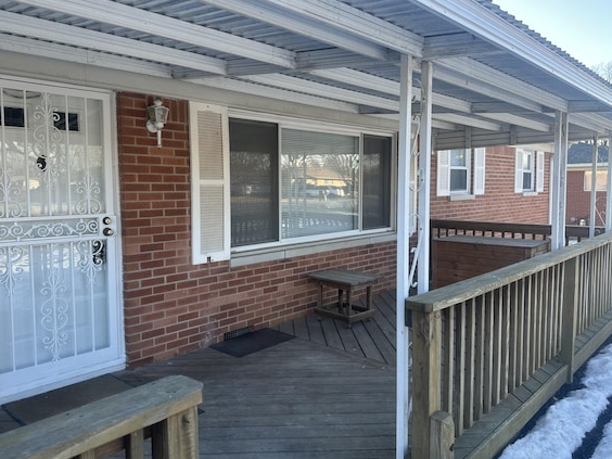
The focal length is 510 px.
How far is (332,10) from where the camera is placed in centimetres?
218

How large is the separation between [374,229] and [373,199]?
399 mm

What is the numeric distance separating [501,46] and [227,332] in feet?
11.1

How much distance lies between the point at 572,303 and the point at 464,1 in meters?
2.91

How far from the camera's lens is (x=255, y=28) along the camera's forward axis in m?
2.69

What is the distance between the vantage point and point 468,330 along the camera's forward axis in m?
3.34

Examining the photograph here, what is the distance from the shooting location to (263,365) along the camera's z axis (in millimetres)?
4179

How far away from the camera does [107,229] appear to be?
382 centimetres

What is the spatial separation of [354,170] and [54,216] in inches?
147

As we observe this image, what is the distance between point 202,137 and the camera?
4374 mm

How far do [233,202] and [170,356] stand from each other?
60.0 inches

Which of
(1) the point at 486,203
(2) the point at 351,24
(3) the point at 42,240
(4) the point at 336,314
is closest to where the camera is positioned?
(2) the point at 351,24

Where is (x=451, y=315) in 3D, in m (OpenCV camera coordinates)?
(0.76, 0.45, 2.70)

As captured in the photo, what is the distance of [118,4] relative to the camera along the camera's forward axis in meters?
2.32

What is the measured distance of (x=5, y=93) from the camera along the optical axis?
327 cm

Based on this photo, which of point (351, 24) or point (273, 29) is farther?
point (273, 29)

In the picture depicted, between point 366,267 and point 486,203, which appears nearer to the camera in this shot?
point 366,267

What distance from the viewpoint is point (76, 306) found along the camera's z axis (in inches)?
148

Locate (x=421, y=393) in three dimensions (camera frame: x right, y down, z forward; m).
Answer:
(0.56, 0.79, 2.50)

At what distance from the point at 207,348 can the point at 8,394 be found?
162cm

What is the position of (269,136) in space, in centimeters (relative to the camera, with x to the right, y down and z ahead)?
(-37, -95, 518)

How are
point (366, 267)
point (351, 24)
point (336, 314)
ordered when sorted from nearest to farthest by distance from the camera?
point (351, 24), point (336, 314), point (366, 267)

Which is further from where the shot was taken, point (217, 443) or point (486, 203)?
point (486, 203)
